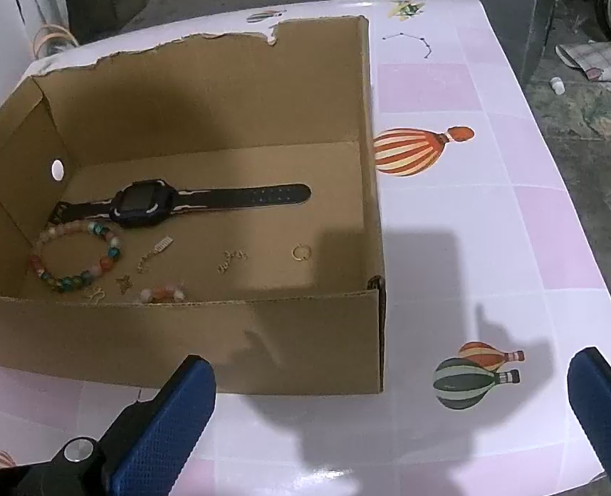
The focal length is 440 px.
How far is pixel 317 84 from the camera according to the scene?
1.049 feet

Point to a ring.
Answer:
(299, 252)

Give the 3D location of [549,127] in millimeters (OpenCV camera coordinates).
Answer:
(671, -344, 1057)

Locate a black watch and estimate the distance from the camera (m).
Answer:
(144,203), 0.333 m

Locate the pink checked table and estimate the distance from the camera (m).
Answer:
(465, 208), 0.301 m

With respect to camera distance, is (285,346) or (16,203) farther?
(16,203)

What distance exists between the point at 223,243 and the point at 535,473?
252 mm

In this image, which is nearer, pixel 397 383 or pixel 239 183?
pixel 397 383

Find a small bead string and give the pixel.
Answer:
(164, 294)

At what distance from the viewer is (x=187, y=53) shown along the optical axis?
1.006 ft

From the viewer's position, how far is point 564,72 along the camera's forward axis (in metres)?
1.206

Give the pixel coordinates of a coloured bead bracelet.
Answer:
(77, 258)

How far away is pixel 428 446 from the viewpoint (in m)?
0.210

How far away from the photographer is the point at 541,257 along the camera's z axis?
0.265 metres

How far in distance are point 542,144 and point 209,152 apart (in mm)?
293

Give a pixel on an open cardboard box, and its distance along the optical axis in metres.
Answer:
[166,336], 0.179 metres

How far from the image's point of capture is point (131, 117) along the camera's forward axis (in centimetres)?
35.4

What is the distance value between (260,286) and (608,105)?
133.2 centimetres

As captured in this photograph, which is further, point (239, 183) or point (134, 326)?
point (239, 183)

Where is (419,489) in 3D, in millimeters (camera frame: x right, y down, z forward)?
(54, 127, 199)

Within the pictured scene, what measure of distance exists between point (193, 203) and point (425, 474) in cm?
25.2

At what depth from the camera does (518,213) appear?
29.0 cm

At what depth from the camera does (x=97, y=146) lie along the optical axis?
0.380 metres
